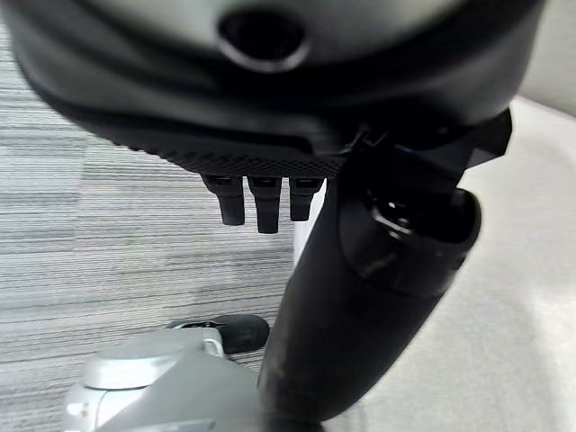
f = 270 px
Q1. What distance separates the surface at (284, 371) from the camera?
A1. Approximately 0.114 m.

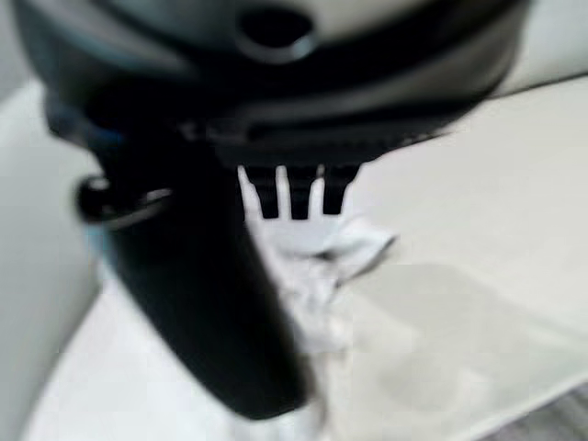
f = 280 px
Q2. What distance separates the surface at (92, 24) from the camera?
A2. Approximately 0.048 m.

